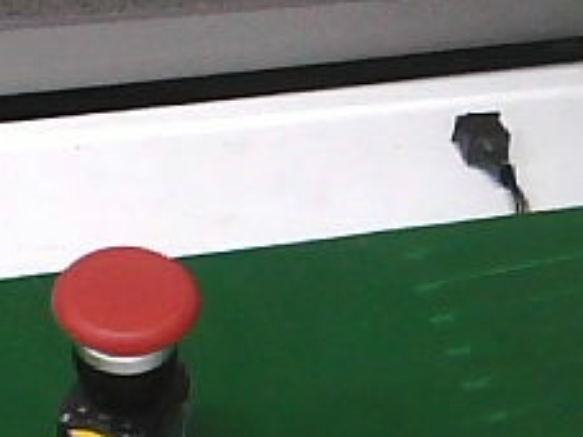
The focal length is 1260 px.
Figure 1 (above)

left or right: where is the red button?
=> left
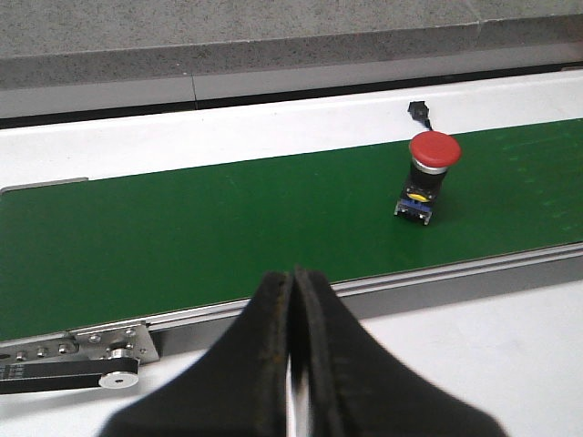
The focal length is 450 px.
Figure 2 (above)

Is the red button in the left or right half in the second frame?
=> right
